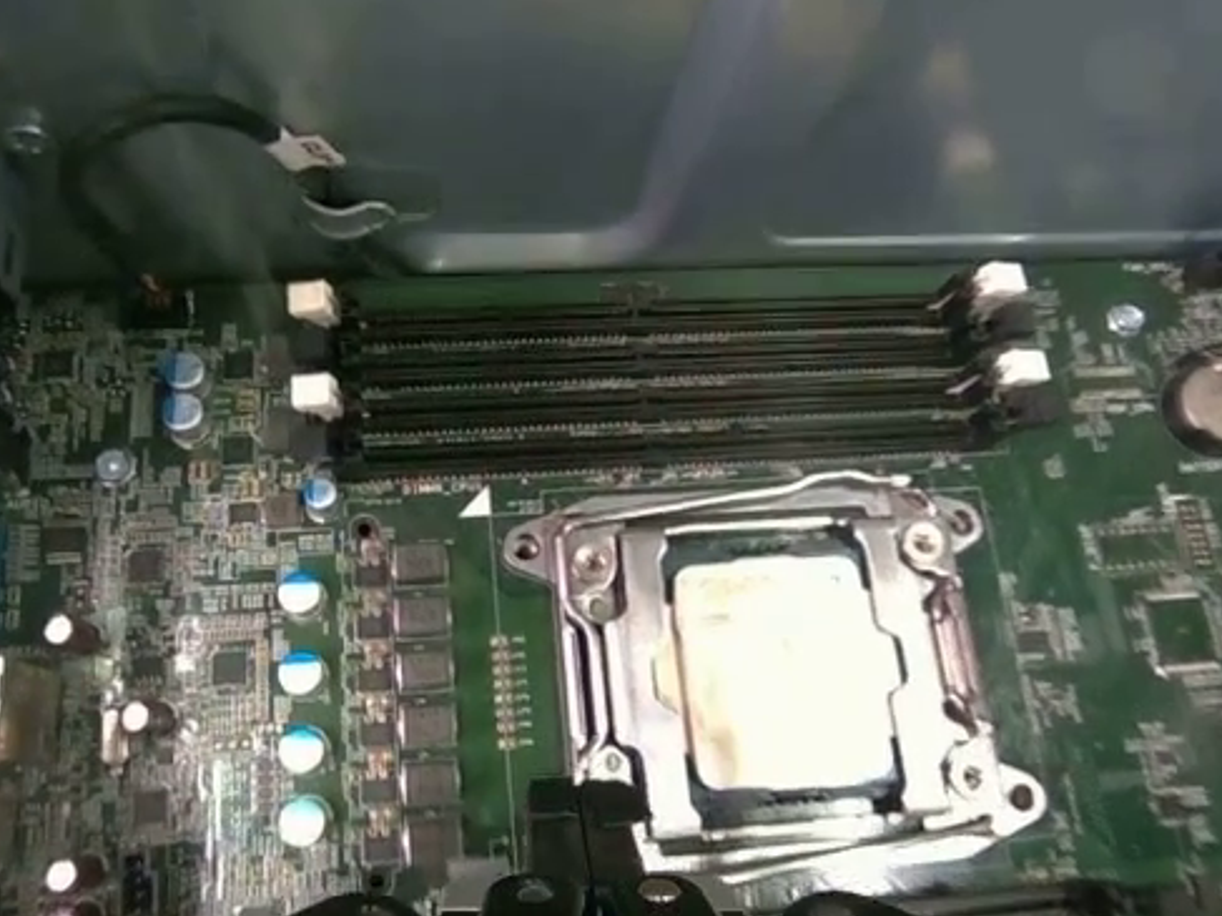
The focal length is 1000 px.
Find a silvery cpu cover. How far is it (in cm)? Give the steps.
Position in the image: (638, 646)
Edges: (754, 491), (797, 870)
Size in pixels = √((797 - 754)² + (870 - 491)²) = 381 px
Physical size ≈ 7.4 cm
Distance from the camera = focal length · physical size / size in pixels = 1000 · 7.4 / 381 = 19.4 cm
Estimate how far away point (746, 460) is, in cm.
21.2
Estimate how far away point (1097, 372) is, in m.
0.23
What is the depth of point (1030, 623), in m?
0.21
